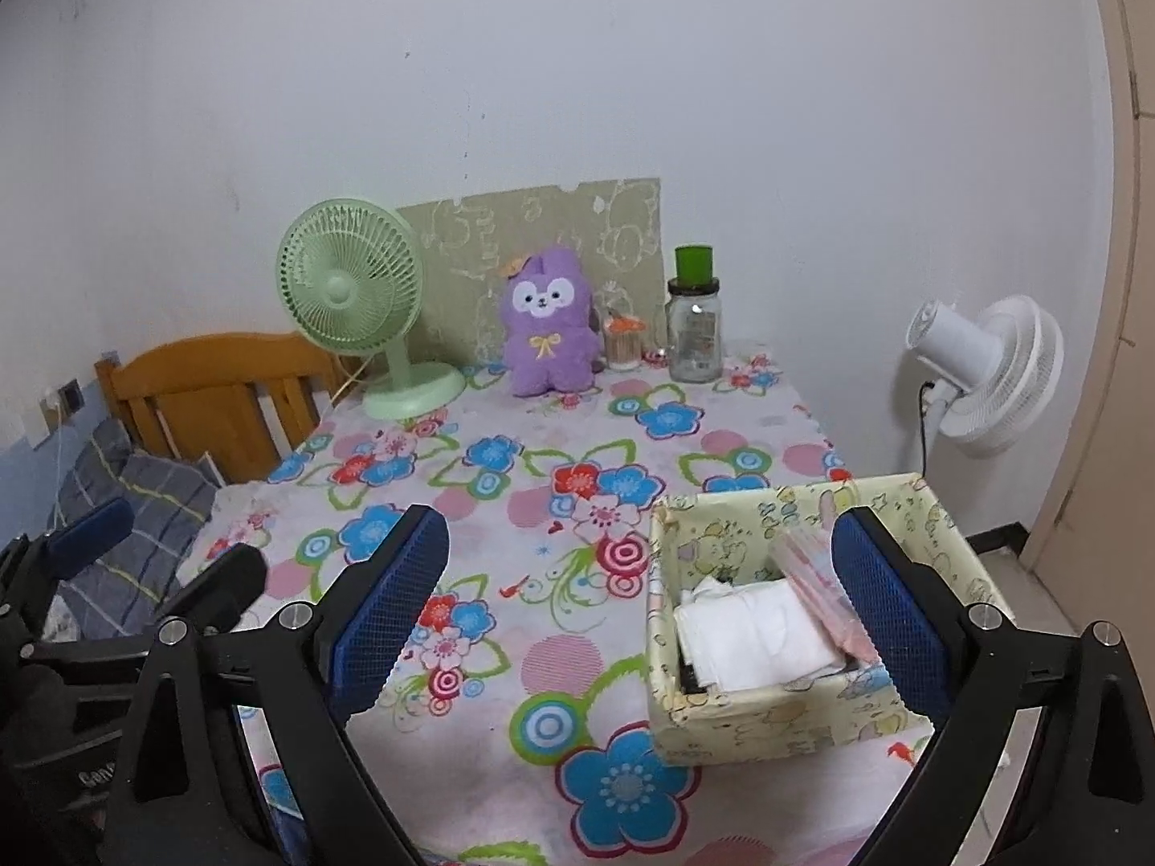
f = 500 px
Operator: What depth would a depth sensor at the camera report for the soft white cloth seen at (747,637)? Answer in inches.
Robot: 9
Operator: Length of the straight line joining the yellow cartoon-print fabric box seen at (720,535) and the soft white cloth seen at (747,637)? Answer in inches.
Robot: 4
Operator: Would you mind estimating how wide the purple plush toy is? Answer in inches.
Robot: 5
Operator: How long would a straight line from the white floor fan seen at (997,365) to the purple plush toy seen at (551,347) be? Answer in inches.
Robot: 27
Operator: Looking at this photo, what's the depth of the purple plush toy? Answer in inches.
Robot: 27
